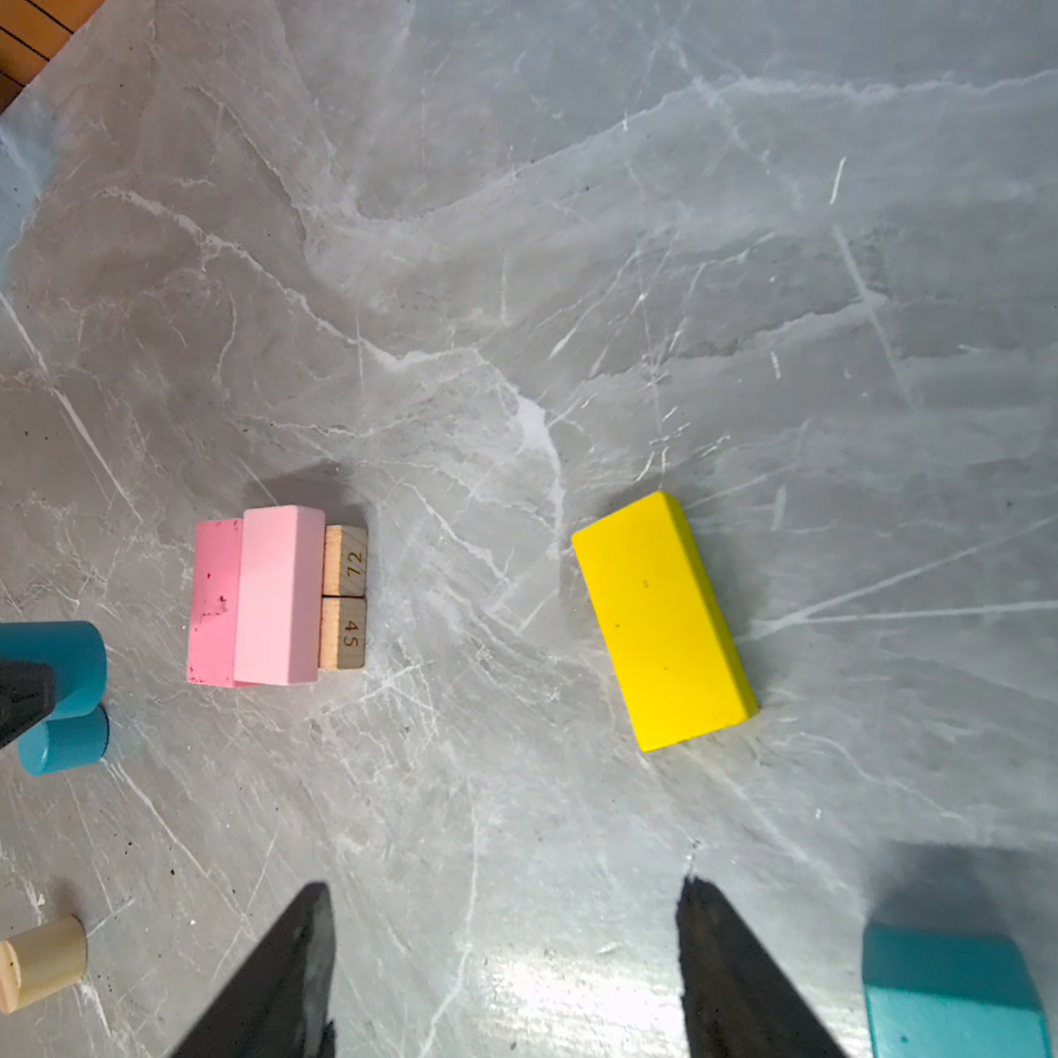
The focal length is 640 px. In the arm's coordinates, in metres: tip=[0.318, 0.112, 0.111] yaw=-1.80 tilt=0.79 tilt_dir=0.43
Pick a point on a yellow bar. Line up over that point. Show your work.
Yellow bar: at (683, 681)
Where the gripper would land: (688, 783)
Error right in the picture ≈ 0.004 m
Error up in the picture ≈ 0.027 m
Picture right, in the arm's axes = (cos(yaw), sin(yaw)) = (cos(-1.80), sin(-1.80)) = (-0.227, -0.974)
Picture up, in the arm's axes = (-sin(yaw), cos(yaw)) = (0.974, -0.227)
Move = error right × picture right + error up × picture up = 0.004 × (-0.227, -0.974) + 0.027 × (0.974, -0.227) = (0.025, -0.010) m
Target = tip + move = (0.318, 0.112) + (0.025, -0.010) = (0.343, 0.102) m
Distance to move = √(0.025² + (-0.010)²) = 0.027 m
Lined up before the move (within 0.02 m)? 0.027 ≥ 0.02, so no
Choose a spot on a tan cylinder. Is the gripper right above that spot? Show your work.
Tan cylinder: at (38, 961)
Where the gripper would land: (688, 783)
Error right in the picture ≈ -0.309 m
Error up in the picture ≈ -0.105 m
Picture right, in the arm's axes = (cos(yaw), sin(yaw)) = (cos(-1.80), sin(-1.80)) = (-0.227, -0.974)
Picture up, in the arm's axes = (-sin(yaw), cos(yaw)) = (0.974, -0.227)
Move = error right × picture right + error up × picture up = -0.309 × (-0.227, -0.974) + (-0.105) × (0.974, -0.227) = (-0.032, 0.325) m
Target = tip + move = (0.318, 0.112) + (-0.032, 0.325) = (0.286, 0.437) m
Distance to move = √((-0.032)² + 0.325²) = 0.327 m
Lined up (within 0.02 m)? 0.327 ≥ 0.02, so no
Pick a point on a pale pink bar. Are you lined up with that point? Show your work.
Pale pink bar: at (284, 531)
Where the gripper would land: (688, 783)
Error right in the picture ≈ -0.133 m
Error up in the picture ≈ 0.074 m
Picture right, in the arm's axes = (cos(yaw), sin(yaw)) = (cos(-1.80), sin(-1.80)) = (-0.227, -0.974)
Picture up, in the arm's axes = (-sin(yaw), cos(yaw)) = (0.974, -0.227)
Move = error right × picture right + error up × picture up = -0.133 × (-0.227, -0.974) + 0.074 × (0.974, -0.227) = (0.102, 0.113) m
Target = tip + move = (0.318, 0.112) + (0.102, 0.113) = (0.420, 0.225) m
Distance to move = √(0.102² + 0.113²) = 0.152 m
Lined up (within 0.02 m)? 0.152 ≥ 0.02, so no
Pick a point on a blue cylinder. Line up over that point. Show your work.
Blue cylinder: at (63, 646)
Where the gripper would land: (688, 783)
Error right in the picture ≈ -0.175 m
Error up in the picture ≈ 0.036 m
Picture right, in the arm's axes = (cos(yaw), sin(yaw)) = (cos(-1.80), sin(-1.80)) = (-0.227, -0.974)
Picture up, in the arm's axes = (-sin(yaw), cos(yaw)) = (0.974, -0.227)
Move = error right × picture right + error up × picture up = -0.175 × (-0.227, -0.974) + 0.036 × (0.974, -0.227) = (0.075, 0.162) m
Target = tip + move = (0.318, 0.112) + (0.075, 0.162) = (0.393, 0.274) m
Distance to move = √(0.075² + 0.162²) = 0.179 m
Lined up before the move (within 0.02 m)? 0.179 ≥ 0.02, so no
